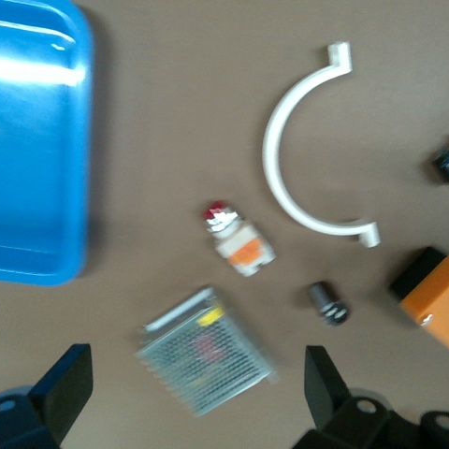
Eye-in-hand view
wondering how long the capacitor is
Answer in meters. Just the number.
0.052
